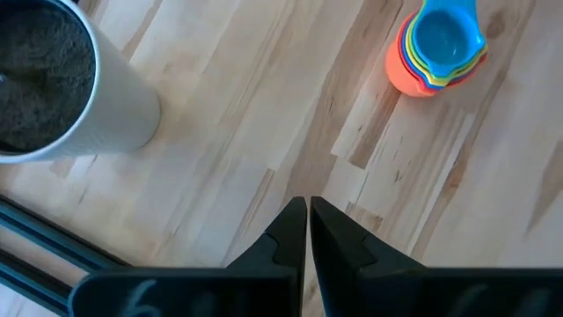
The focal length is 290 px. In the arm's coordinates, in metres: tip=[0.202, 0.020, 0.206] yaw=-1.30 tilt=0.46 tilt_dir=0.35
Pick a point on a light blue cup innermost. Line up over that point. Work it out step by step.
Light blue cup innermost: pixel (440, 40)
Going straight down, the gripper lands at: (300, 199)
Offset right in the image ≈ 0.132 m
Offset up in the image ≈ 0.148 m
Image right, in the arm's axes = (cos(yaw), sin(yaw)) = (cos(-1.30), sin(-1.30)) = (0.267, -0.964)
Image up, in the arm's axes = (-sin(yaw), cos(yaw)) = (0.964, 0.267)
Move = offset right × image right + offset up × image up = 0.132 × (0.267, -0.964) + 0.148 × (0.964, 0.267) = (0.178, -0.088) m
New position = tip + move = (0.202, 0.020) + (0.178, -0.088) = (0.380, -0.068) m
Distance to move = √(0.178² + (-0.088)²) = 0.199 m
Lined up to begin with (within 0.02 m)? 0.199 ≥ 0.02, so no
